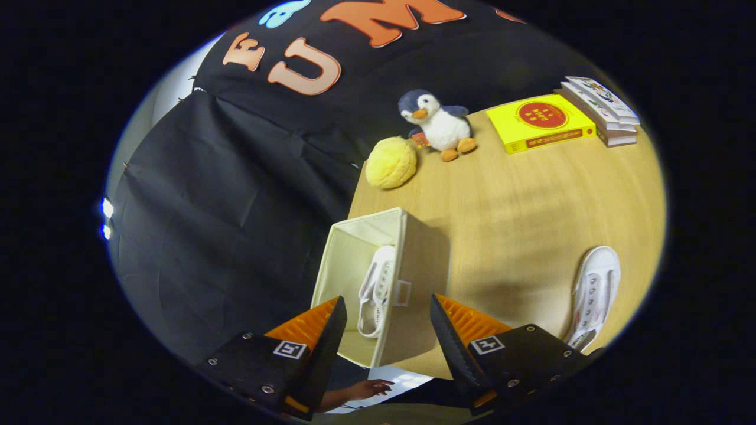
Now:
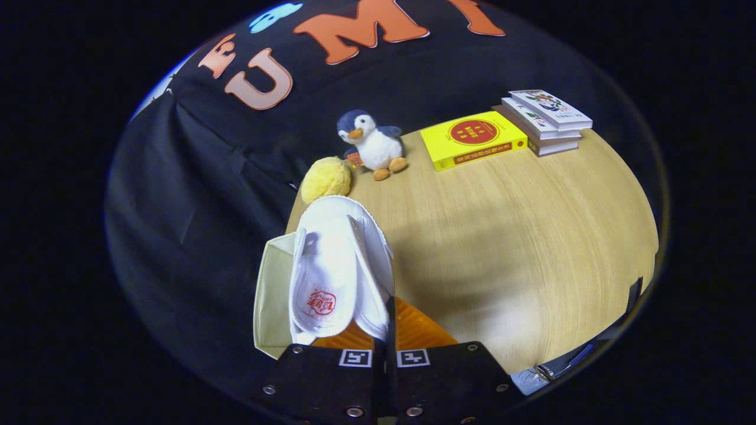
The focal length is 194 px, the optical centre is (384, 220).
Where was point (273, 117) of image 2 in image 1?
[327, 101]
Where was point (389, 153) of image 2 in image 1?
[457, 133]
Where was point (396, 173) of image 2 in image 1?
[465, 154]
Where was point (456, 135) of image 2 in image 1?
[525, 117]
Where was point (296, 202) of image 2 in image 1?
[360, 182]
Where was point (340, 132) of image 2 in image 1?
[403, 112]
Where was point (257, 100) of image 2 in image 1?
[307, 86]
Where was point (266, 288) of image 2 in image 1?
[328, 271]
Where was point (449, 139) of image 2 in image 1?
[518, 121]
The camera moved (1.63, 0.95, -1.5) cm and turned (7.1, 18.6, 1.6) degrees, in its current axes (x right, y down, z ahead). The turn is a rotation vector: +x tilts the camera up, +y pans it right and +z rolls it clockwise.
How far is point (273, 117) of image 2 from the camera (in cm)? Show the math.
In image 1: (327, 101)
Lens distortion: too large to triangulate
Depth ≈ 62.9 cm
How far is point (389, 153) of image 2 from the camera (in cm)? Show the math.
In image 1: (457, 133)
Lens distortion: too large to triangulate
Depth ≈ 48.4 cm
